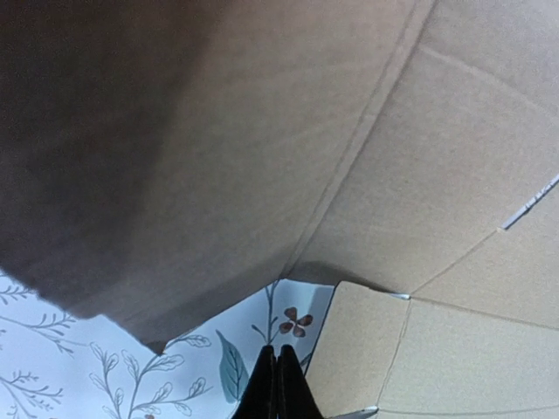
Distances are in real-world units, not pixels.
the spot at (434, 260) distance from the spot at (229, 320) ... 8.9 cm
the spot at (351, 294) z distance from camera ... 12.9 cm
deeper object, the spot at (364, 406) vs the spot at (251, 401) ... the spot at (364, 406)
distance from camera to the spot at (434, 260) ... 10.8 cm
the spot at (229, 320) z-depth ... 12.0 cm
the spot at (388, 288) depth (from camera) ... 13.5 cm
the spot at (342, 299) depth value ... 12.8 cm
